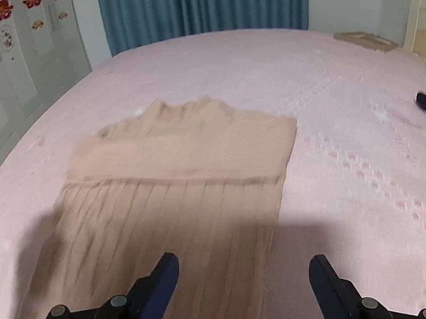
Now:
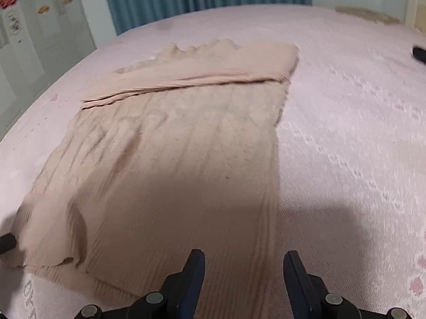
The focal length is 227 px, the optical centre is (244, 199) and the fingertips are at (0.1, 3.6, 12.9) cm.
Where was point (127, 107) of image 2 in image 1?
[112, 202]
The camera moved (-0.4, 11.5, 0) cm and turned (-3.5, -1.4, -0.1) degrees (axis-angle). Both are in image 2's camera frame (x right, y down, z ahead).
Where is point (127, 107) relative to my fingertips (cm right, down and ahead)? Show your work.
Match in image 1: (112, 202)
Lens distortion: too large to triangulate
Depth by eye ≈ 26.3 cm
Right of the camera ≈ -16.0 cm
Down from the camera ≈ -12.7 cm
From the fingertips = (right, down, depth) − fingertips = (-16.0, -12.7, 26.3) − (0.1, 3.6, 12.9) = (-16.1, -16.3, 13.4) cm
If I closed now, would that point be between the fingertips? no
